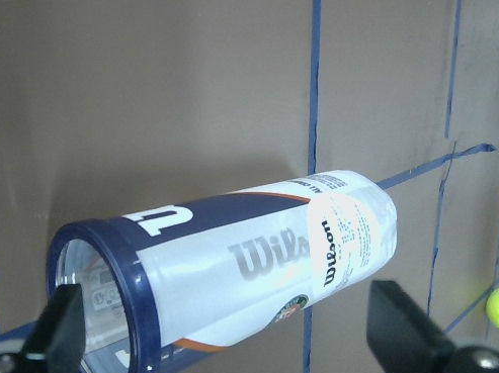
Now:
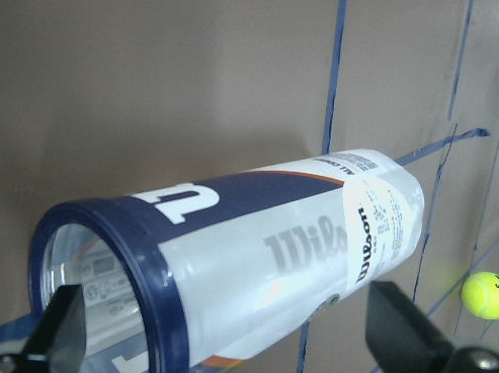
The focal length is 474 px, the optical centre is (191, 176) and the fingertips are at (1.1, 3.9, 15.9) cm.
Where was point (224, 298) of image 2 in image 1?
[191, 294]
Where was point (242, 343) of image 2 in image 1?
[210, 330]
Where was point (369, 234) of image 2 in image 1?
[333, 243]
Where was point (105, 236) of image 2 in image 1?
[97, 247]
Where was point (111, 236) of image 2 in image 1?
[101, 247]
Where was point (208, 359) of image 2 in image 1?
[178, 341]
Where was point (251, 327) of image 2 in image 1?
[216, 317]
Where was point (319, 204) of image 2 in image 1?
[283, 218]
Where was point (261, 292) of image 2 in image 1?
[225, 290]
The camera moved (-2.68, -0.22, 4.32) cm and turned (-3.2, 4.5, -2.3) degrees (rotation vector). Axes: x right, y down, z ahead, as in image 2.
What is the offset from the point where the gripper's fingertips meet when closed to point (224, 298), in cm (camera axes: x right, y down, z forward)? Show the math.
Same point in image 1: (191, 294)
Lens distortion: small
Without the rotation = (191, 294) rotated by (3.2, -4.5, 2.3) degrees = (150, 266)
Parallax in x = 150 - 224 = -74 px
Pixels from centre = 150 - 191 = -41 px
Depth = (focal length · move right - pixels from centre · move ahead) / parallax = (474 · (-2.68) - (-41) · 4.32) / (-74) = (-1270.32 - (-177.12)) / (-74) = -1093.2 / (-74) = 14.8 cm
Right of the camera = (x - centre x) · depth / focal length = (224 - 191) · 14.8 / 474 = 1.0 cm
Down from the camera = (y - centre y) · depth / focal length = (298 - 176) · 14.8 / 474 = 3.8 cm
Offset = (right, down, depth) - fingertips = (1.0, 3.8, 14.8) - (1.1, 3.9, 15.9) = (-0.1, -0.1, -1.1) cm
Is that point where the fingertips would close? yes
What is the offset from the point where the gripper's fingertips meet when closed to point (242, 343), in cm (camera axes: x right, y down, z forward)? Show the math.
Same point in image 1: (210, 330)
Lens distortion: small
Without the rotation = (210, 330) rotated by (3.2, -4.5, 2.3) degrees = (167, 301)
Parallax in x = 167 - 242 = -75 px
Pixels from centre = 167 - 191 = -24 px
Depth = (focal length · move right - pixels from centre · move ahead) / parallax = (474 · (-2.68) - (-24) · 4.32) / (-75) = (-1270.32 - (-103.68)) / (-75) = -1166.64 / (-75) = 15.6 cm
Right of the camera = (x - centre x) · depth / focal length = (242 - 191) · 15.6 / 474 = 1.7 cm
Down from the camera = (y - centre y) · depth / focal length = (343 - 176) · 15.6 / 474 = 5.5 cm
Offset = (right, down, depth) - fingertips = (1.7, 5.5, 15.6) - (1.1, 3.9, 15.9) = (0.6, 1.6, -0.3) cm
Is that point where the fingertips would close? maybe
